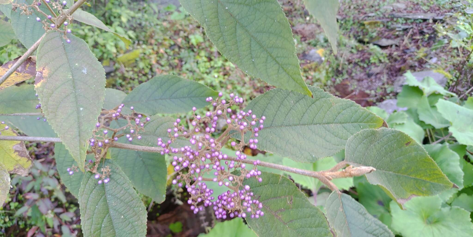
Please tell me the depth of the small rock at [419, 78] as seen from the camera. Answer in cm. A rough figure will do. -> roughly 111 cm
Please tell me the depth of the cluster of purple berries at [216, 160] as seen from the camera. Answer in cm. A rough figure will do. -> roughly 23 cm
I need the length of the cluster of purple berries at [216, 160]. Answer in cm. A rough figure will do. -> roughly 9 cm
